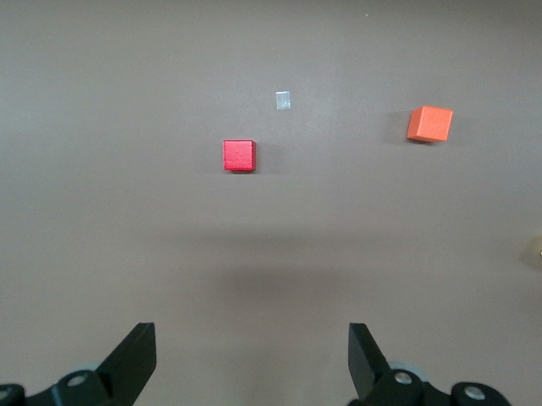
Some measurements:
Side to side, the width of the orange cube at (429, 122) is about 0.062 m.
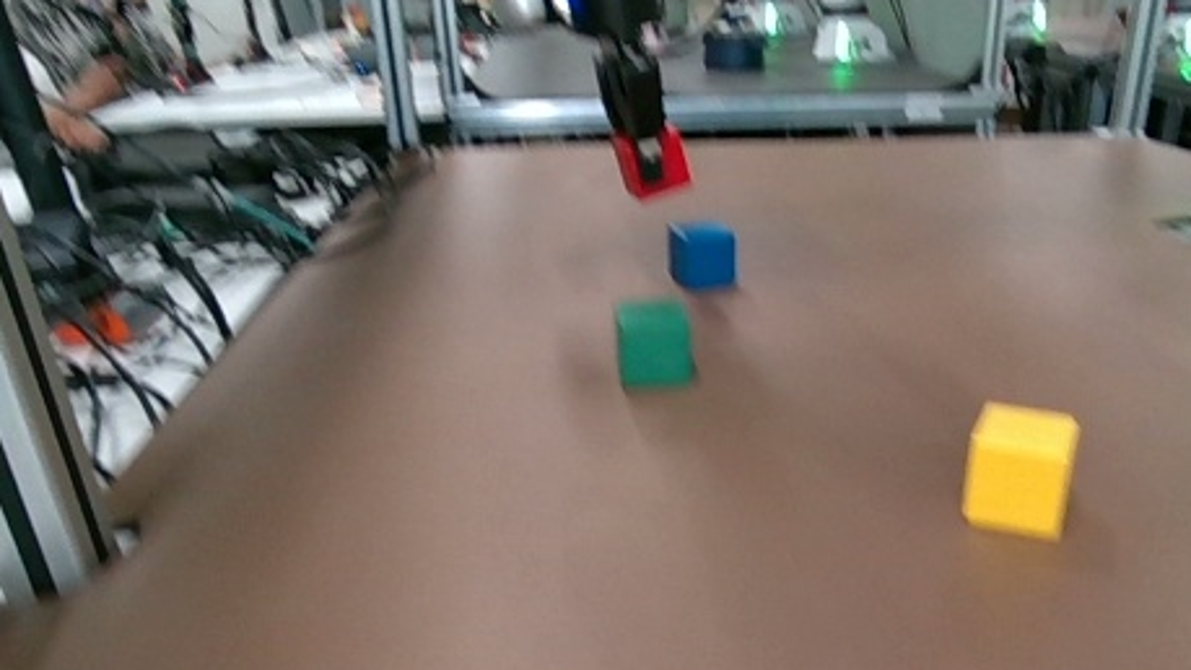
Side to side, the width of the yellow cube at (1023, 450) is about 0.051 m.
